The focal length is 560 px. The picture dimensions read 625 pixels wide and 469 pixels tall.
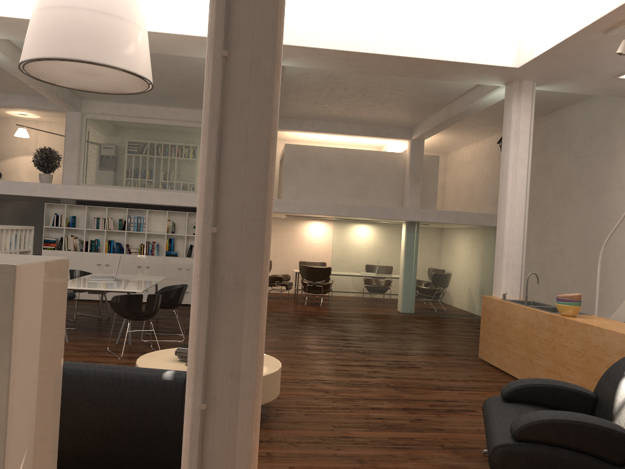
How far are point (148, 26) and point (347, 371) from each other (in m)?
6.05

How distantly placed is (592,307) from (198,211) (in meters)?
10.5

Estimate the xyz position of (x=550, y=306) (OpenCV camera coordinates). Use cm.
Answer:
(384, 116, 908)

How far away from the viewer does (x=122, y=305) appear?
8776 mm

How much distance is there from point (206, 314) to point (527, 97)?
856cm

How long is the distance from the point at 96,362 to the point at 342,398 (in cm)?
375

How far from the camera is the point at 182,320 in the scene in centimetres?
1262

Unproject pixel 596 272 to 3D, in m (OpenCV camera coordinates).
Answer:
(5.69, 0.77, 11.31)

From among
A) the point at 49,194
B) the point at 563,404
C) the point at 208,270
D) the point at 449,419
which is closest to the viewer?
the point at 208,270

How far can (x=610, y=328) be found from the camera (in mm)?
6772

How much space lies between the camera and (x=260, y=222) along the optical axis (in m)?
3.08

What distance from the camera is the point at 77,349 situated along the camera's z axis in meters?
9.15

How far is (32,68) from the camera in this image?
19.5 ft

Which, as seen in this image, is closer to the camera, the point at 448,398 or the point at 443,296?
the point at 448,398

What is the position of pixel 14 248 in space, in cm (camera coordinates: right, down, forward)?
(-593, 28, 1124)

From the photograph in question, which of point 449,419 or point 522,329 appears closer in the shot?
point 449,419

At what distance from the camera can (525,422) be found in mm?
4315

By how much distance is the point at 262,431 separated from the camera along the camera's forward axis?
19.2 feet

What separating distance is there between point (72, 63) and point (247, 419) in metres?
4.28

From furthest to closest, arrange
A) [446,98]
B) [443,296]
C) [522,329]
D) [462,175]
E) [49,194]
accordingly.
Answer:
[462,175]
[443,296]
[49,194]
[446,98]
[522,329]

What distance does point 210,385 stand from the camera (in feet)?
10.0

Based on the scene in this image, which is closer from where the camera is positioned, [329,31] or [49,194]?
[329,31]

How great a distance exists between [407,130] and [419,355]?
788 centimetres
